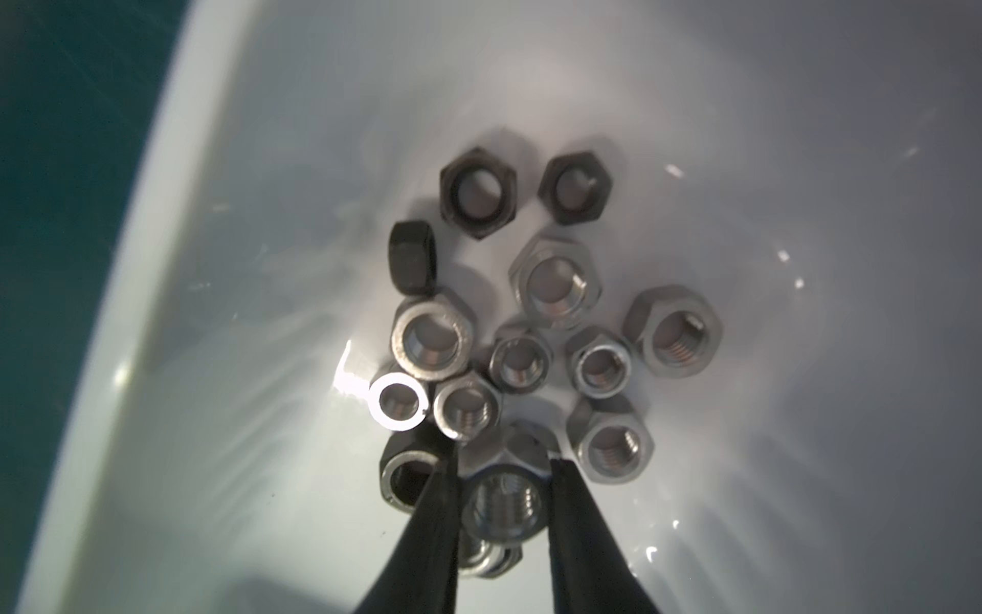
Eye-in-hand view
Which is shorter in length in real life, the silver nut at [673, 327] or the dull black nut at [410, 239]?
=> dull black nut
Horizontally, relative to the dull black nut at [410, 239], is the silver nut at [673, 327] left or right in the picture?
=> right
